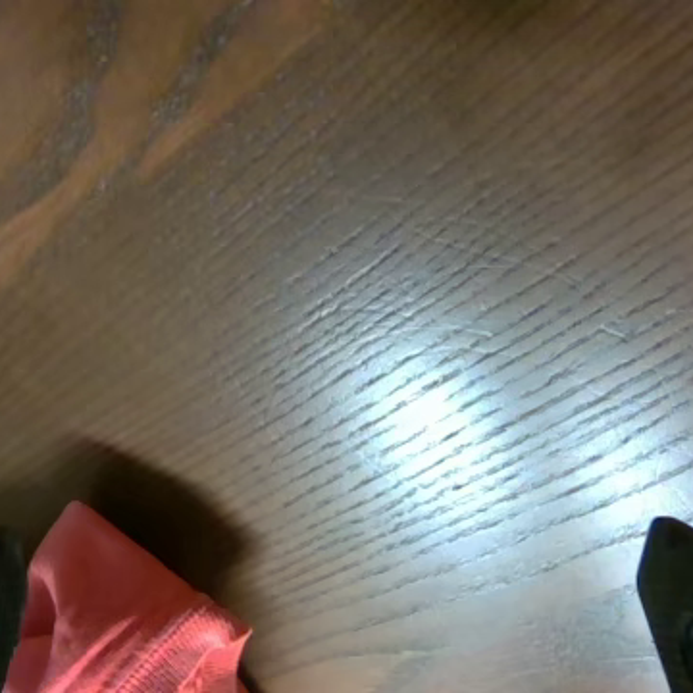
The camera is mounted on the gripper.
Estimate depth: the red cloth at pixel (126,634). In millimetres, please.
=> around 180 mm
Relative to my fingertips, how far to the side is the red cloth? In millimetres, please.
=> left 59 mm
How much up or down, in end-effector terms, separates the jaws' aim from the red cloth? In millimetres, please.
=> down 81 mm
